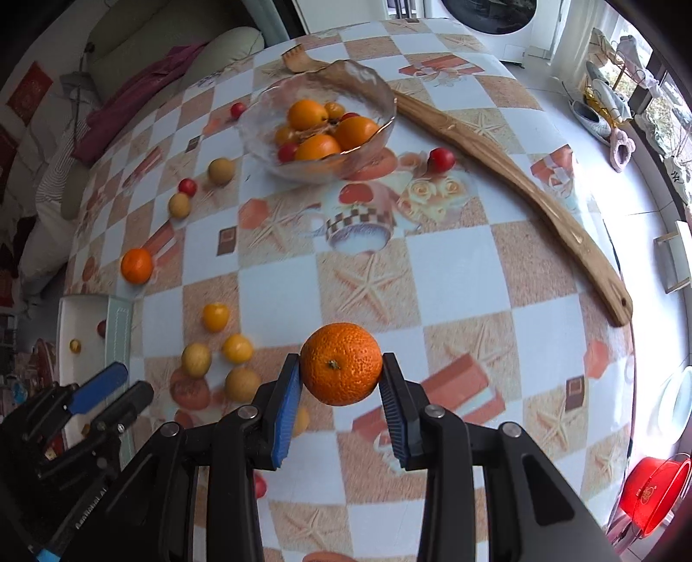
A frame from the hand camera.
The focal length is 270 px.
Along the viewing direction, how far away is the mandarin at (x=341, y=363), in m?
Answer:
0.100
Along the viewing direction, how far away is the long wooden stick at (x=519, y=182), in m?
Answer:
0.159
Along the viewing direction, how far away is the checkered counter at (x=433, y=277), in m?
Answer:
0.174
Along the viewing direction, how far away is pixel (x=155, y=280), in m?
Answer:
0.230
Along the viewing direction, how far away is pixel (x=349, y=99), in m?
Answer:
0.212
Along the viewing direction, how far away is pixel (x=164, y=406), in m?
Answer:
0.201
